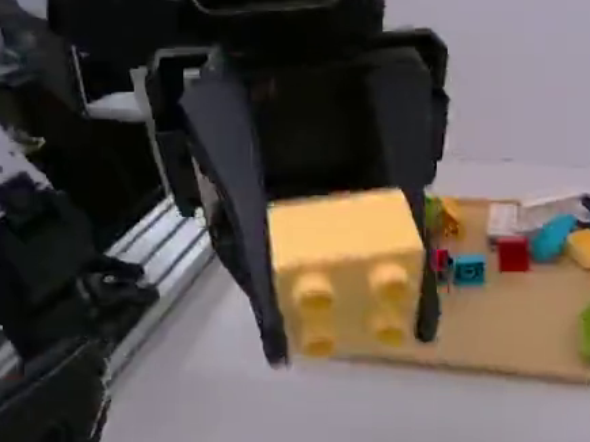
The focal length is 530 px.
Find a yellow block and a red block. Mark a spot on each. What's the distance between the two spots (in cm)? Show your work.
Yellow block: pixel (347, 254), depth ≈ 11.2 cm
Red block: pixel (514, 254), depth ≈ 56.2 cm
Offset across the image ≈ 18.7 cm
Depth offset = 56.2 - 11.2 = 45.0 cm
Straight-line distance = sqrt(offset across the image^2 + depth offset^2) = sqrt(18.7^2 + 45.0^2) = 48.7 cm
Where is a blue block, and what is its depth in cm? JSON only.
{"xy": [547, 244], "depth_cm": 56.1}
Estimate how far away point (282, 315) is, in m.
0.117
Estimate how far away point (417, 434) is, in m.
0.415
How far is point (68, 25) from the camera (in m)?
0.256
